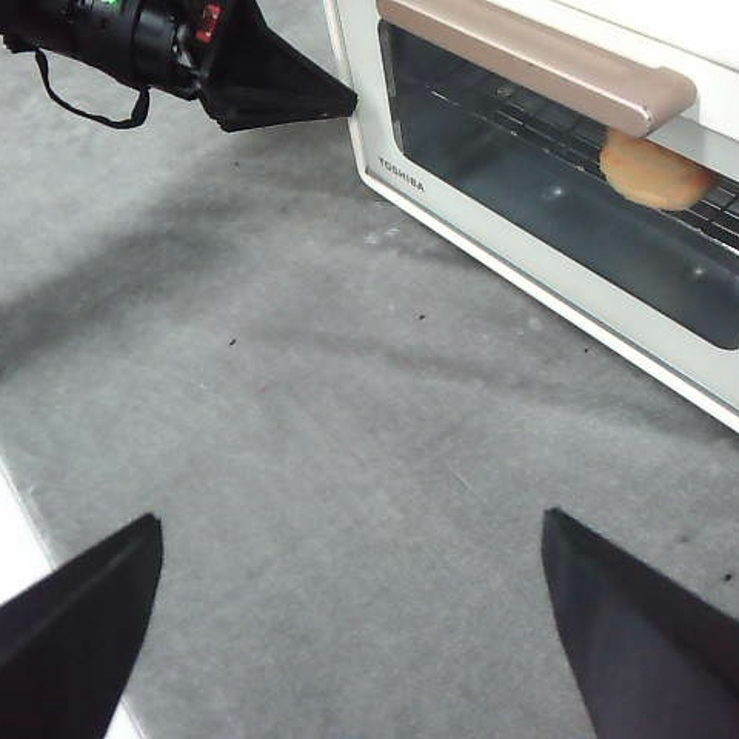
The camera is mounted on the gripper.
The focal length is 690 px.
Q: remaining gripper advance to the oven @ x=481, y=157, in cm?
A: 38.1
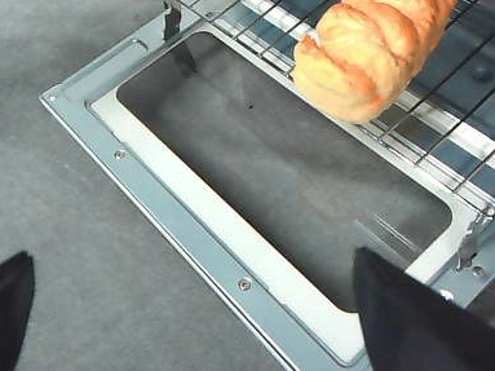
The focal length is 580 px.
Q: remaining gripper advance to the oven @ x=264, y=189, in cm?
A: 25.1
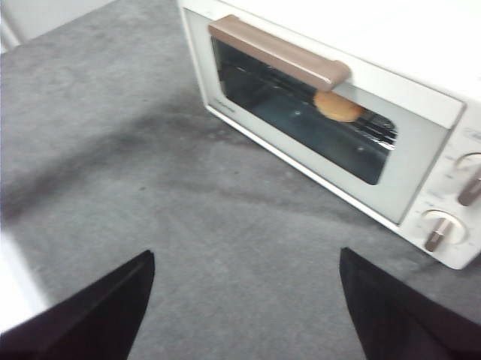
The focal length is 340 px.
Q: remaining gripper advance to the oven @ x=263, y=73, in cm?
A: 39.3
